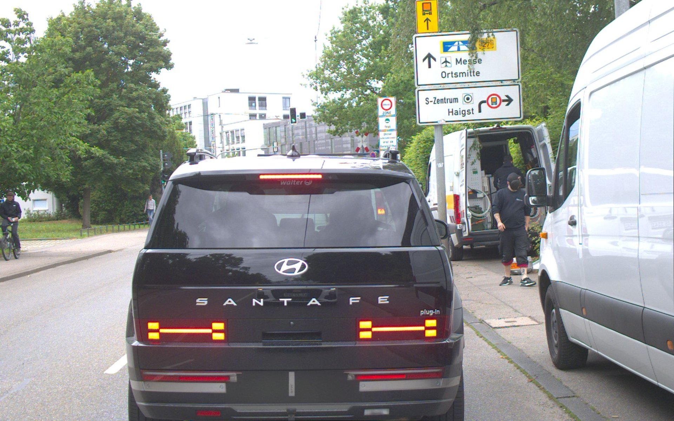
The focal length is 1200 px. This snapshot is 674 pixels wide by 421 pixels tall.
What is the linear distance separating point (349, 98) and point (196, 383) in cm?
5560

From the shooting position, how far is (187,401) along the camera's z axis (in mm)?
6073

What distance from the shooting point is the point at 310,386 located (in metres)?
6.03

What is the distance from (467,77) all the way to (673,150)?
16.7 metres

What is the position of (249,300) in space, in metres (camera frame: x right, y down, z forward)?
(-0.43, 0.47, 6.08)

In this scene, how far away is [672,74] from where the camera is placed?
20.9 feet

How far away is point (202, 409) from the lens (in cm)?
598

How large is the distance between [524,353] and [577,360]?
1675 millimetres

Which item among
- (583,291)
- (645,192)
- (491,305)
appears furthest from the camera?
(491,305)

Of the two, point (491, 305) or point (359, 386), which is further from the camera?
point (491, 305)

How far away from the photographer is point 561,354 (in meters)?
9.77

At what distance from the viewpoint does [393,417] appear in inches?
235

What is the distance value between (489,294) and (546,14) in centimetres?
783

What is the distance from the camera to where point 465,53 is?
75.0 feet

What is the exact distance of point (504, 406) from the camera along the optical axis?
847 centimetres

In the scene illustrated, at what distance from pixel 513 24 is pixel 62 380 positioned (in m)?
17.0

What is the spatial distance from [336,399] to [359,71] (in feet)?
191

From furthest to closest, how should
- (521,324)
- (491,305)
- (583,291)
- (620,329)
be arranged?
(491,305)
(521,324)
(583,291)
(620,329)

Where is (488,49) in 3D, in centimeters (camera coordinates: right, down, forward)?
(292, -294, 2281)

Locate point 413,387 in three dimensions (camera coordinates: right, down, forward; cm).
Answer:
(40, 91, 607)

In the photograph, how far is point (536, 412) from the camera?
27.3 ft

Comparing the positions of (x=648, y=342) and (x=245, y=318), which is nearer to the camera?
(x=245, y=318)

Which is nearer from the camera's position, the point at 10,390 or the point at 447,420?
the point at 447,420
